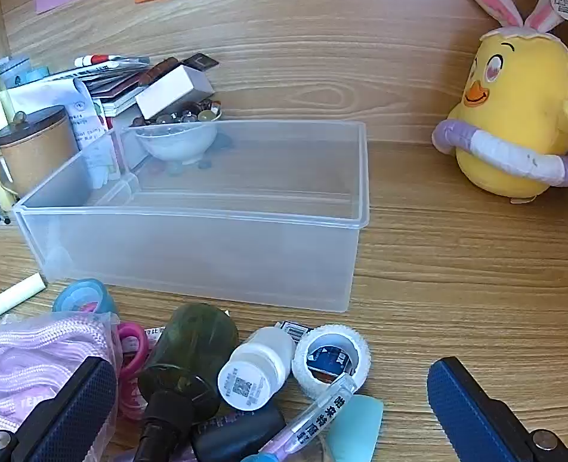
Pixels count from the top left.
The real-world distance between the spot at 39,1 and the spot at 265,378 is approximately 60 cm.
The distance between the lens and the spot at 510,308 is 22 cm.
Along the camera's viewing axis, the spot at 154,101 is 40 cm out.
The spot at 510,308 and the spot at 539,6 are 31 cm apart.
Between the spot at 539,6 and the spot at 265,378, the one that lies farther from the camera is the spot at 539,6.
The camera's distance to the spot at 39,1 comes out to 39 cm.
